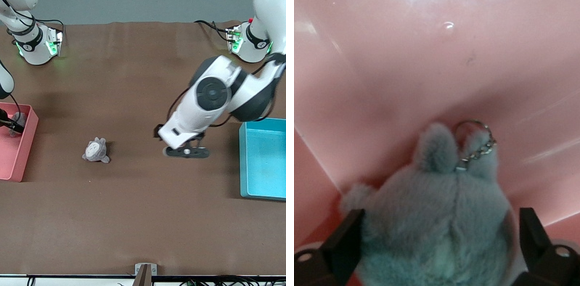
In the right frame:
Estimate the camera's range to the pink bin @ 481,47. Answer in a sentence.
The camera is 6.3 inches from the pink bin @ 481,47.

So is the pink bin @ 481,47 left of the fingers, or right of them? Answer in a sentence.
It's right for the pink bin @ 481,47.

